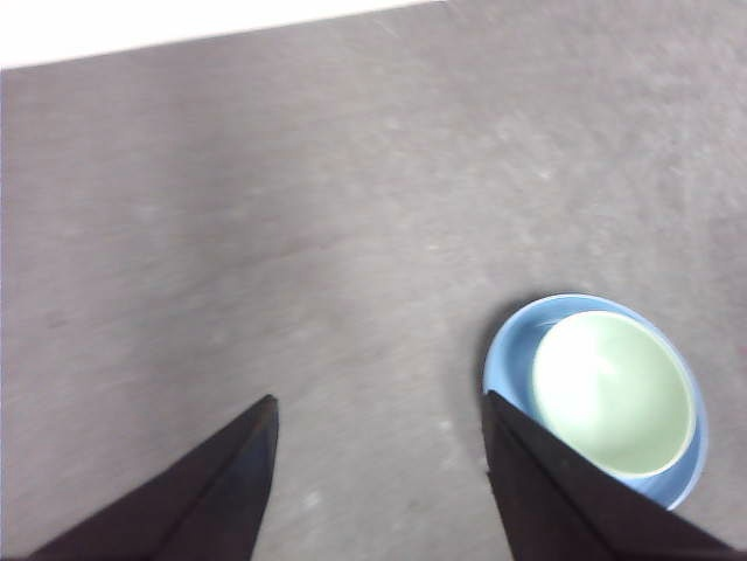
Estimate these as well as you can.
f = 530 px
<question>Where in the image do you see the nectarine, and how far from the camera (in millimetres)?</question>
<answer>No nectarine in view, so I can't say.</answer>
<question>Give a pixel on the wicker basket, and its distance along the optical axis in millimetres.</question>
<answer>I can't tell, because I don't see any wicker basket.</answer>
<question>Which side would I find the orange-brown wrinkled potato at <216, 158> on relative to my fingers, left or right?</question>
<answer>This photo doesn't show any orange-brown wrinkled potato.</answer>
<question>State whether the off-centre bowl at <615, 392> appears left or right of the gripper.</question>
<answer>Right</answer>
